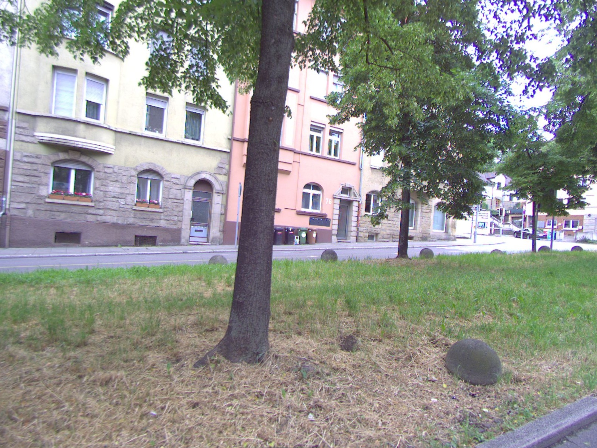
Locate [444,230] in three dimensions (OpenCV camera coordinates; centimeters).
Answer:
(1112, 45, 2837)

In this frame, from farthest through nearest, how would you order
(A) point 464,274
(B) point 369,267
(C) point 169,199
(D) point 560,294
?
1. (C) point 169,199
2. (B) point 369,267
3. (A) point 464,274
4. (D) point 560,294

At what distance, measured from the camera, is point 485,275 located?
26.7ft

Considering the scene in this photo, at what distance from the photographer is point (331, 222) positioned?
22468 mm

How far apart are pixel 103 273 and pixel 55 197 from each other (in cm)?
1075

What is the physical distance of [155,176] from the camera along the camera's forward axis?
17.4 m

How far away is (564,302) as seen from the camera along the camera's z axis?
6169 millimetres

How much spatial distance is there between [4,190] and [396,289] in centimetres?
1540

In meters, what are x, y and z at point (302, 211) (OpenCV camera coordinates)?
(0.22, -0.67, 21.32)

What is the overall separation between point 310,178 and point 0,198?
47.8 feet

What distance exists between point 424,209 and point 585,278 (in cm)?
1916

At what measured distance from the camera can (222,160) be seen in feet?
61.2

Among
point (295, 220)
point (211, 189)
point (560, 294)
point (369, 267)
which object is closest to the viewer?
point (560, 294)

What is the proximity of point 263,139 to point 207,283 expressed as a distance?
3576 millimetres

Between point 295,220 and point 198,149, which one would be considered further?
point 295,220

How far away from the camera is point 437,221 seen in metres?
28.9

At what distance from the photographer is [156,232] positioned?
55.4 ft

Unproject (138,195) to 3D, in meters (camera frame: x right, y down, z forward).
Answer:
(-7.53, -1.31, 17.06)

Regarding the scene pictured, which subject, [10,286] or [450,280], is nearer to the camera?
[10,286]

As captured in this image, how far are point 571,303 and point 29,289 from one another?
831 cm

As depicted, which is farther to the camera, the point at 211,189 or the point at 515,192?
the point at 211,189

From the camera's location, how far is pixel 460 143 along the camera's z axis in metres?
9.75

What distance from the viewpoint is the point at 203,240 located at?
59.6 ft
